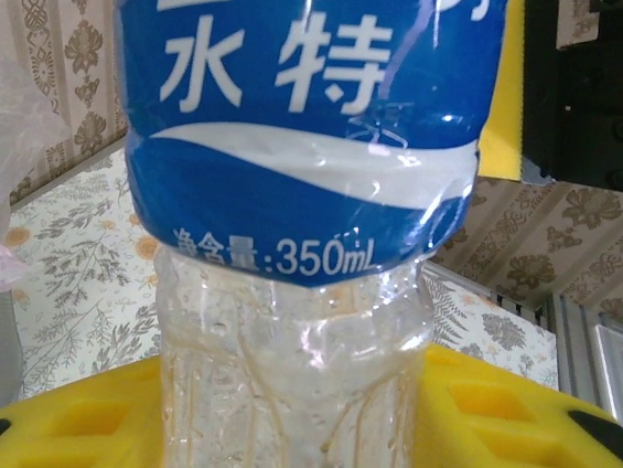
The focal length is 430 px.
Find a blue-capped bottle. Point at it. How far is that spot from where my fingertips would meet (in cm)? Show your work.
Where the fingertips would meet: at (285, 367), depth ≈ 9.4 cm
Blue-capped bottle: at (309, 83), depth ≈ 5.5 cm
Ahead = object depth - fingertip depth = 5.5 - 9.4 = -3.9 cm
Right of the fingertips ≈ 0.2 cm
Down from the fingertips ≈ -5.1 cm
Straight-line distance = √(ahead² + right² + down²) = √((-3.9)² + 0.2² + (-5.1)²) = 6.4 cm
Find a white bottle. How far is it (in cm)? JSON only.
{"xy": [289, 380], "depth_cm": 6.3}
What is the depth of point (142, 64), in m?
0.061
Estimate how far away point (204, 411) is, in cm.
6.6
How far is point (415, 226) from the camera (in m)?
0.063
